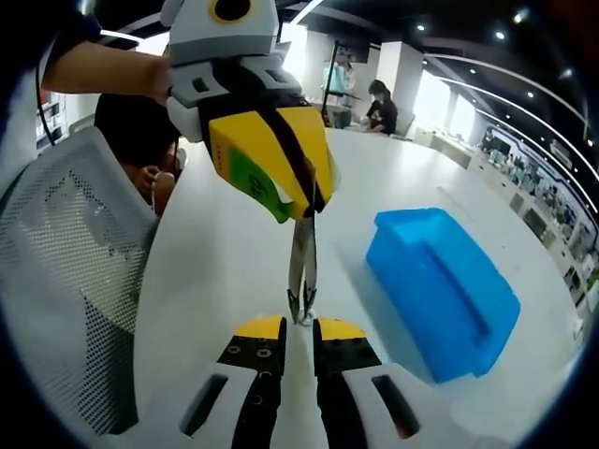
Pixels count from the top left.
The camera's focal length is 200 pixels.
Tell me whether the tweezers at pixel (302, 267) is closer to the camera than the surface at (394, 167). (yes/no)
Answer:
Yes
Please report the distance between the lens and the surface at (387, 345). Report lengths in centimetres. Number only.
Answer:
12.8
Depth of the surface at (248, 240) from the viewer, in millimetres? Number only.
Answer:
202
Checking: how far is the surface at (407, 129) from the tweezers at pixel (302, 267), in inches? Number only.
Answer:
105.2
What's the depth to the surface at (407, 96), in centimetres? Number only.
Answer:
296.5
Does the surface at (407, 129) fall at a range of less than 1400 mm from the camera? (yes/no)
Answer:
No
